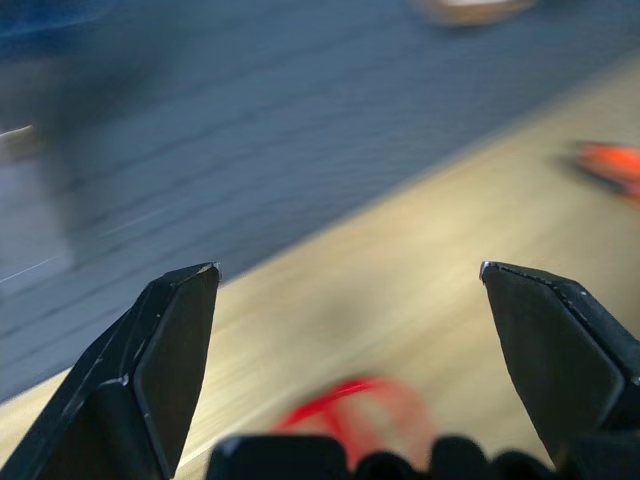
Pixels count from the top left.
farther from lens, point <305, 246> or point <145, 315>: point <305, 246>
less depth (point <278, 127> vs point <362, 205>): point <278, 127>
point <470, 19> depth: 26.4 cm
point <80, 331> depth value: 25.2 cm
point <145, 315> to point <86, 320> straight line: 21.7 cm
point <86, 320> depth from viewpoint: 25.0 cm
